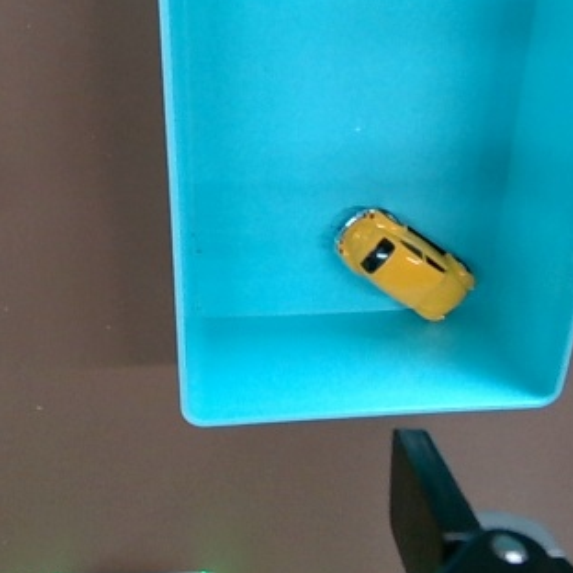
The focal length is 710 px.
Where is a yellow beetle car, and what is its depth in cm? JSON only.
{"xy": [392, 256], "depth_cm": 46.9}
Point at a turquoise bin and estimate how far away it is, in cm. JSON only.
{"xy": [404, 35], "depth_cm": 44.6}
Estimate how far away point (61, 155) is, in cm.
46.4
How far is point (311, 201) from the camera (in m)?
0.489
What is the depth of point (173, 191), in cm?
36.1
